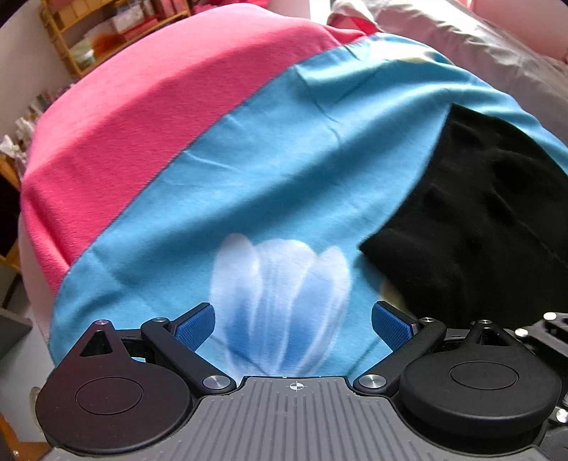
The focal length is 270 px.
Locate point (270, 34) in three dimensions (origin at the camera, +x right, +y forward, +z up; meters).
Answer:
(-0.029, 0.256, 0.258)

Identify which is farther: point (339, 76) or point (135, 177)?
point (339, 76)

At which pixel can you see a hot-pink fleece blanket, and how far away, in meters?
(142, 124), 0.213 meters

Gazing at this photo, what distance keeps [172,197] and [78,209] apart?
0.326 ft

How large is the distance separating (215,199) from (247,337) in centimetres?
11.5

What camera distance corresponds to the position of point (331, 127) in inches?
9.86

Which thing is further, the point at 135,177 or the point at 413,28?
the point at 413,28

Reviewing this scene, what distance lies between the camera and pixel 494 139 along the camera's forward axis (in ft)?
0.78

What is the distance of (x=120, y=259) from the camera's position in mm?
186

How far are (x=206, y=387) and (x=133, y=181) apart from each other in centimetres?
21.4

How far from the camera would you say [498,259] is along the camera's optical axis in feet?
0.60

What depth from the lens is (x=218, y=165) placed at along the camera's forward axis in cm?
23.0

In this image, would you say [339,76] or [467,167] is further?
[339,76]

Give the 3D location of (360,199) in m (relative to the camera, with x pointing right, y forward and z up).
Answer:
(0.061, 0.231, 0.036)

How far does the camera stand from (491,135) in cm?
24.0

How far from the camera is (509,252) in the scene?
0.600 ft

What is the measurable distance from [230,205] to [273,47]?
20.8 cm

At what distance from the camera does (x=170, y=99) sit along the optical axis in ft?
0.73
